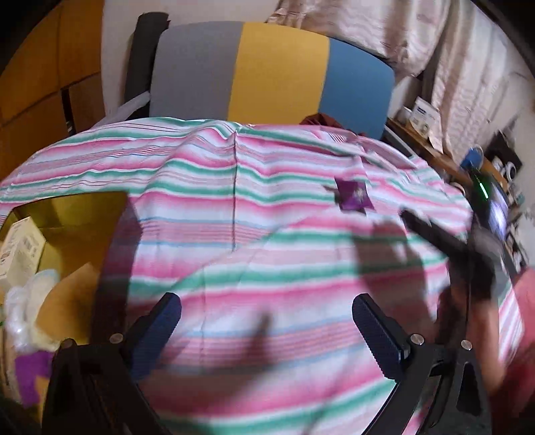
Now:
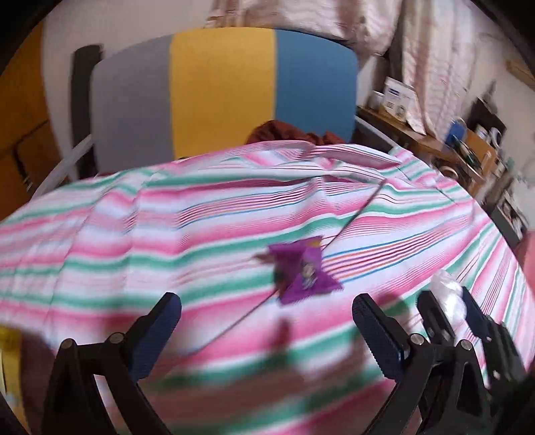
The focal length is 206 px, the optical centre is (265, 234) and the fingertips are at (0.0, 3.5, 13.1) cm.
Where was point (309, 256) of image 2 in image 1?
[360, 185]
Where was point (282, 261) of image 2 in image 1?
[341, 188]
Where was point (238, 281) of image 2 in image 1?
[315, 195]
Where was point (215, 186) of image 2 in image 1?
[290, 144]
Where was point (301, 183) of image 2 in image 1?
[346, 157]
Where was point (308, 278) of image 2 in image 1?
[359, 198]
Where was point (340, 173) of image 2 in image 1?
[372, 159]
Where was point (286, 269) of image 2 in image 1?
[342, 194]
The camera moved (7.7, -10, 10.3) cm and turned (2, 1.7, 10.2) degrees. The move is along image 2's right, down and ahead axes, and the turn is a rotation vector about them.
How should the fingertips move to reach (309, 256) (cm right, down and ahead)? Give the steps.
Match in image 1: (360, 185)
Lens distortion: too large to triangulate
Depth by eye ≈ 17.0 cm
Right of the camera = (x − centre x) × depth / focal length = (309 − 265) × 17.0 / 206 = 3.6 cm
Down from the camera = (y − centre y) × depth / focal length = (256 − 234) × 17.0 / 206 = 1.8 cm
Offset = (right, down, depth) − fingertips = (3.6, 1.8, 17.0) − (0.0, 3.5, 13.1) = (3.6, -1.7, 3.9) cm
Would the fingertips close on that exact spot? no
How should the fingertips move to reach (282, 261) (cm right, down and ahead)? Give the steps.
Match in image 1: (341, 188)
Lens distortion: too large to triangulate
Depth by eye ≈ 18.5 cm
Right of the camera = (x − centre x) × depth / focal length = (282 − 265) × 18.5 / 206 = 1.5 cm
Down from the camera = (y − centre y) × depth / focal length = (261 − 234) × 18.5 / 206 = 2.4 cm
Offset = (right, down, depth) − fingertips = (1.5, 2.4, 18.5) − (0.0, 3.5, 13.1) = (1.5, -1.1, 5.4) cm
Would the fingertips close on that exact spot? no
